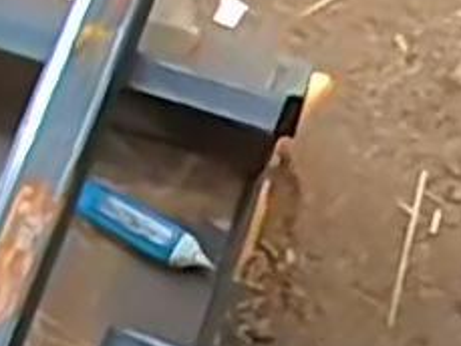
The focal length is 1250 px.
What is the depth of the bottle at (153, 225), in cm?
76.9
